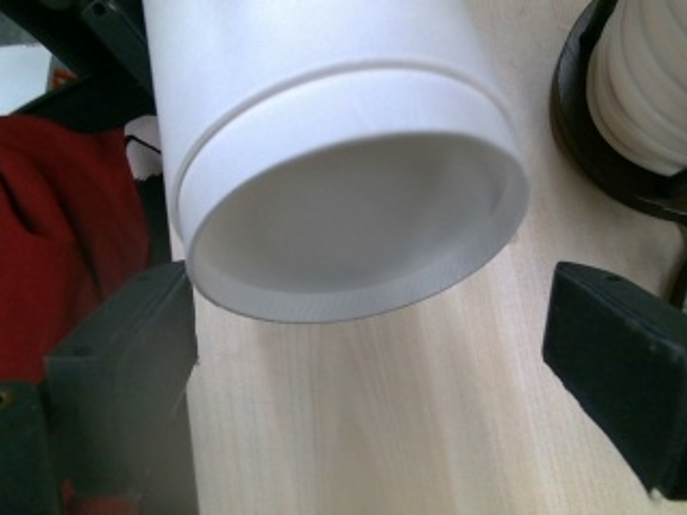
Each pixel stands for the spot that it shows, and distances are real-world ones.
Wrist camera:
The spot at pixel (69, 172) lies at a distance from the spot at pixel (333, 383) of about 9.2 inches.
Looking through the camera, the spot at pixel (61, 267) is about 9.8 inches away.
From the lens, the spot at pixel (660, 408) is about 2.7 inches away.
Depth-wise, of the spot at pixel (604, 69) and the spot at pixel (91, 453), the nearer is the spot at pixel (91, 453).
